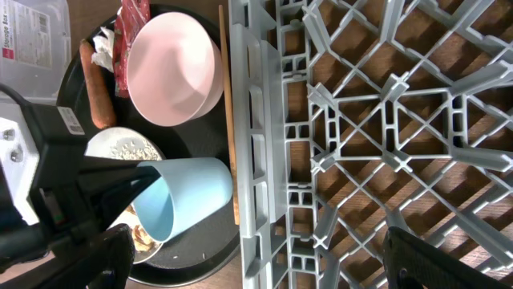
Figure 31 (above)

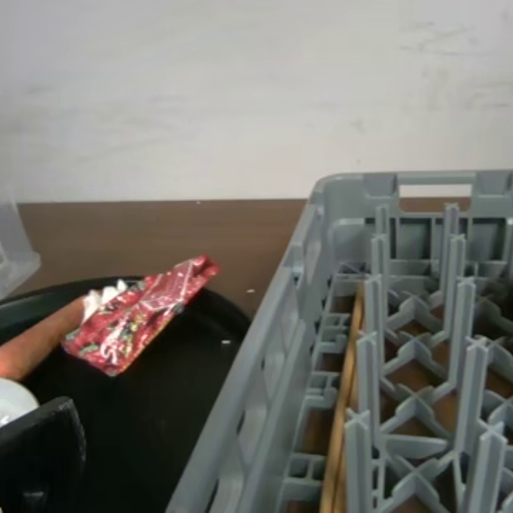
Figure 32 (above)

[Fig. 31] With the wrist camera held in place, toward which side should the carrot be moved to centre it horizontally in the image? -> right
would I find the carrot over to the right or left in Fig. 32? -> left
